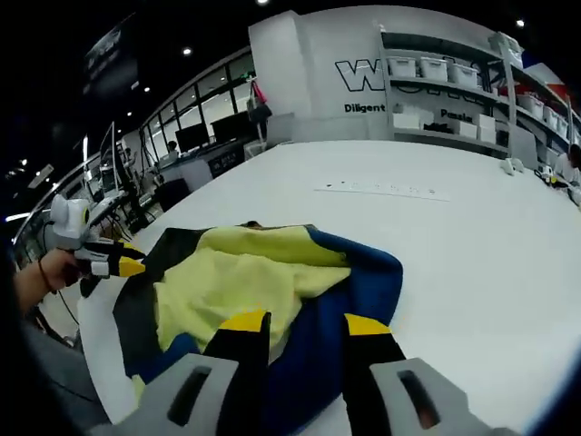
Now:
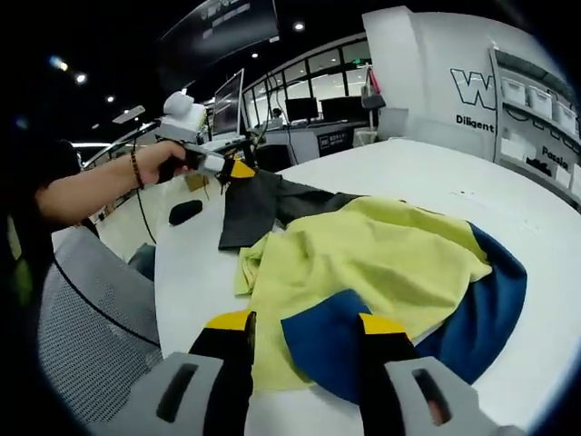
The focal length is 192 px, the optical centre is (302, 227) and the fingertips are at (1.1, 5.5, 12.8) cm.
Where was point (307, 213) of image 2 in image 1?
[174, 262]
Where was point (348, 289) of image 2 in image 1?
[182, 333]
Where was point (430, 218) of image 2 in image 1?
[262, 237]
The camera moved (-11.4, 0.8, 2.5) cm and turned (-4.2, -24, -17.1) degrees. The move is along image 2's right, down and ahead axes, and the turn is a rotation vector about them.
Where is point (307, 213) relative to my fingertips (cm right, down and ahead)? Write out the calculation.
Same point in image 1: (174, 262)
Lens distortion: too large to triangulate
Estimated depth ≈ 32.1 cm
Right of the camera = (x - centre x) · depth / focal length = (307 - 302) · 32.1 / 192 = 0.8 cm
Down from the camera = (y - centre y) · depth / focal length = (213 - 227) · 32.1 / 192 = -2.3 cm
From the fingertips = (right, down, depth) - fingertips = (0.8, -2.3, 32.1) - (1.1, 5.5, 12.8) = (-0.3, -7.8, 19.3) cm
Would the fingertips close on that exact spot? no
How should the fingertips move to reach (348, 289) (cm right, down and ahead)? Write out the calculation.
Same point in image 1: (182, 333)
Lens distortion: too large to triangulate
Estimated depth ≈ 16.7 cm
Right of the camera ≈ 4.2 cm
Down from the camera ≈ 5.7 cm
From the fingertips = (right, down, depth) - fingertips = (4.2, 5.7, 16.7) - (1.1, 5.5, 12.8) = (3.1, 0.2, 3.9) cm
Would the fingertips close on that exact spot? no
